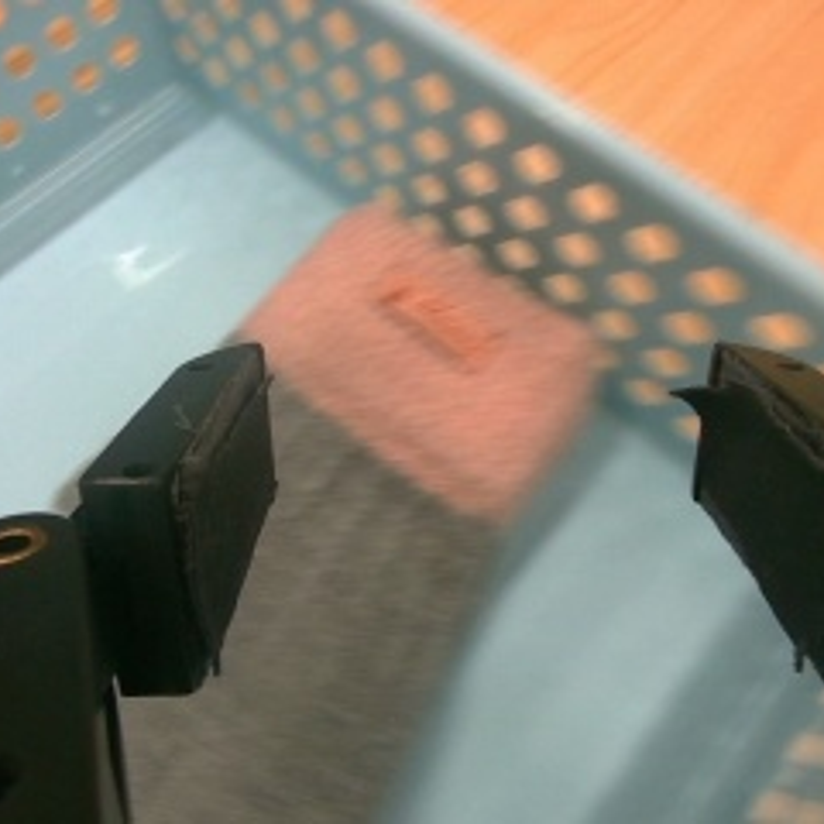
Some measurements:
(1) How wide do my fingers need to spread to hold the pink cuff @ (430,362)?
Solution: Somewhere near 49 mm.
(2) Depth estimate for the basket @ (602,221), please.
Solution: The depth is 166 mm.
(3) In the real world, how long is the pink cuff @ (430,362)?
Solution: close to 72 mm
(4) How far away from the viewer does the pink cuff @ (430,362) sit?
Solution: Depth: 164 mm.
